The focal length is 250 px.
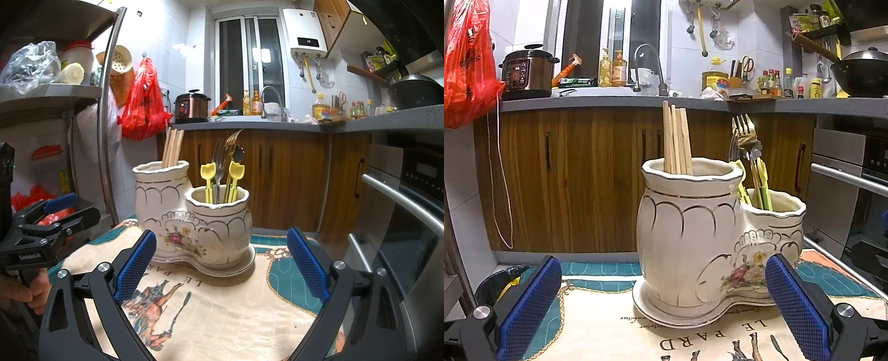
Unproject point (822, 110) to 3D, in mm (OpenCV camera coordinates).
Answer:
(426, -194, 575)

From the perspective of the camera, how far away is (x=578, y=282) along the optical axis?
265mm

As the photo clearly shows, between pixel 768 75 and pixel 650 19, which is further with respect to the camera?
pixel 650 19

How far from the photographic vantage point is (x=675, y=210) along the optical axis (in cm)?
18.4

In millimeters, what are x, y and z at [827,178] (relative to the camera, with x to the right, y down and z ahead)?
(450, -8, 604)

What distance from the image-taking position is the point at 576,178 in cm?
102.8

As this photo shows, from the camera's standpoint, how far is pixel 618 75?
1.512 meters

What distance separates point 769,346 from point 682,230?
0.476 feet

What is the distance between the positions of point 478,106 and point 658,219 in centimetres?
87.5

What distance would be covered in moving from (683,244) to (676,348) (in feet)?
0.334

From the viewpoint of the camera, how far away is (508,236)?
102.1cm

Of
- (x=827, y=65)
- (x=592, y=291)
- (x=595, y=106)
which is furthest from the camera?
(x=827, y=65)

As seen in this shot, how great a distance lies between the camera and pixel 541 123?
941 millimetres

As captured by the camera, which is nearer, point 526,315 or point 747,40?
point 526,315

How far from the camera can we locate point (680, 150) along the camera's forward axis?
247 millimetres

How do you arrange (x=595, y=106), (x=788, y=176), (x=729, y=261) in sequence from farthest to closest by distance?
1. (x=595, y=106)
2. (x=788, y=176)
3. (x=729, y=261)

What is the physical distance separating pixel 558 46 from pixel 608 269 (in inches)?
67.33

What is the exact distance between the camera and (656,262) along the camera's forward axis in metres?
0.197

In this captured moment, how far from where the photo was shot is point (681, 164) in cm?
24.4

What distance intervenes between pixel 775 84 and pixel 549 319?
147.8 cm

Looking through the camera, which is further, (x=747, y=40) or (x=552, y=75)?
(x=747, y=40)

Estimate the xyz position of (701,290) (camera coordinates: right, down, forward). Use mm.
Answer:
(30, 91, 195)

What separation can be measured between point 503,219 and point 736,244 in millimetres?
1148
